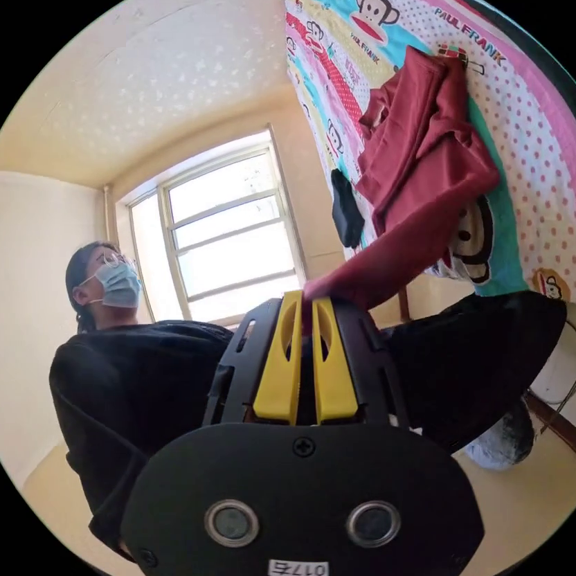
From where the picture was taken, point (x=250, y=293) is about 1.8 m away.
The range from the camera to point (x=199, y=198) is 1.7 m.
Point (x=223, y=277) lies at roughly 1.8 m from the camera.
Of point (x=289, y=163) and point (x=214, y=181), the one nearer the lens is point (x=289, y=163).
